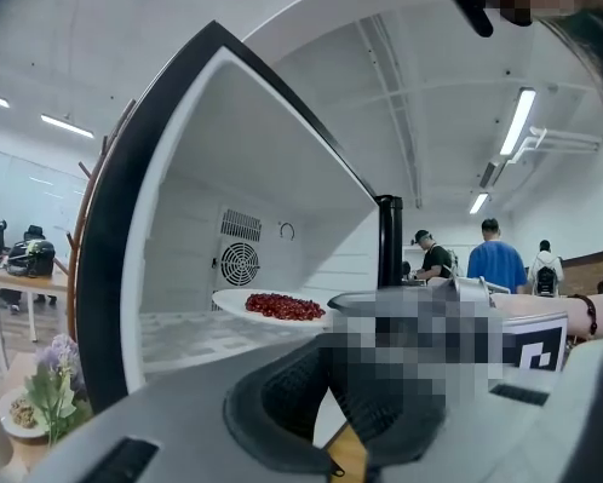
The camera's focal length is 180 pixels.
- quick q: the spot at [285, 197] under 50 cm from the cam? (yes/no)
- yes
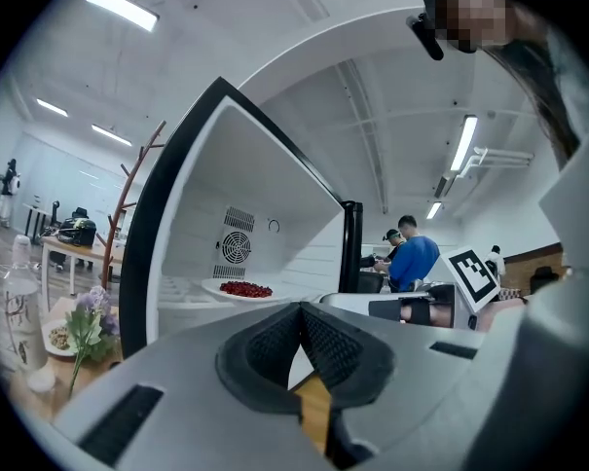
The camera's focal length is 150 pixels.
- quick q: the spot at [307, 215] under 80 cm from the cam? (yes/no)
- yes
